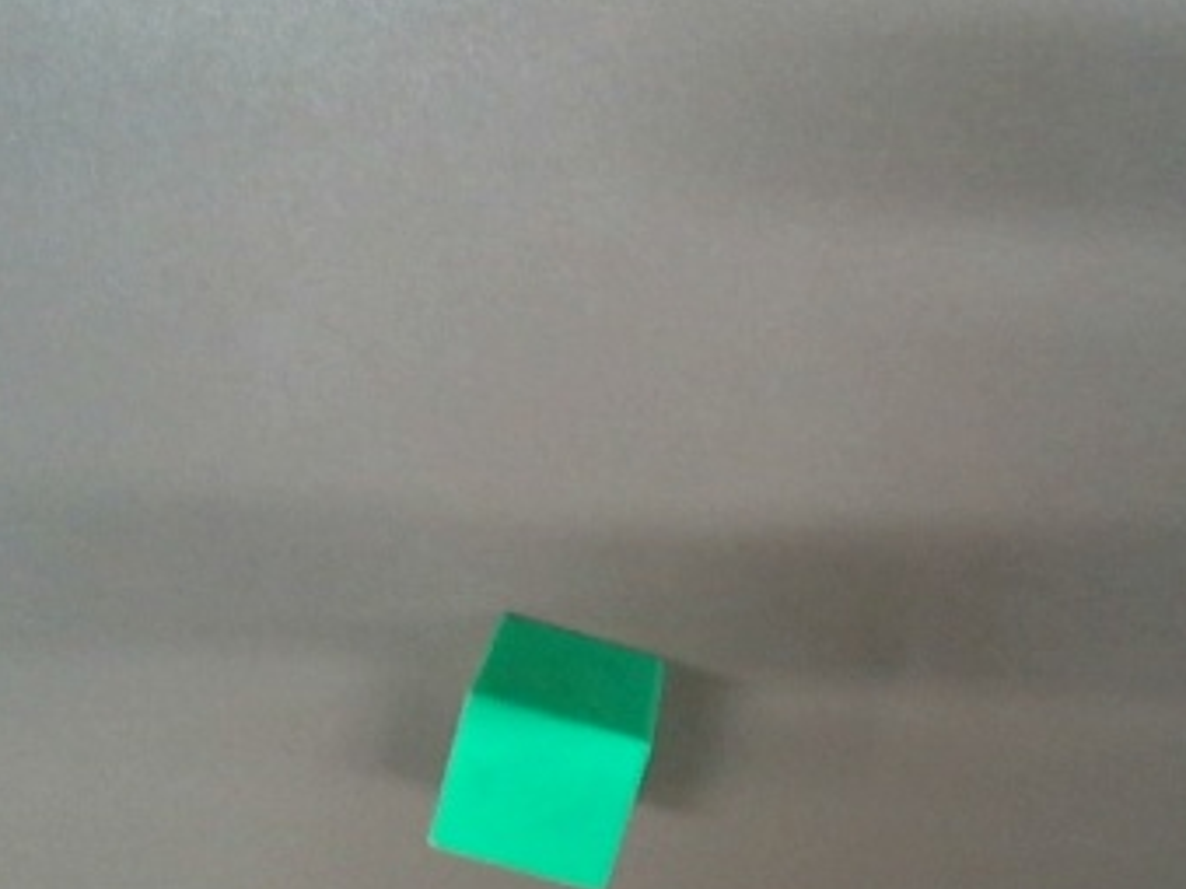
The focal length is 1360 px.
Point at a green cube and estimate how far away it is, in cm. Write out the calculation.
Pixel: (565, 708)
Edges: (516, 871), (583, 635)
Span in the image = √((583 − 516)² + (871 − 635)²) = 245 px
Actual span ≈ 4.8 cm
Distance from the camera = focal length × actual span ÷ span in the image = 1360 × 4.8 ÷ 245 = 26.6 cm
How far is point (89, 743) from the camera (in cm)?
29.3
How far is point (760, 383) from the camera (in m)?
0.259
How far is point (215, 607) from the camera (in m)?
0.281
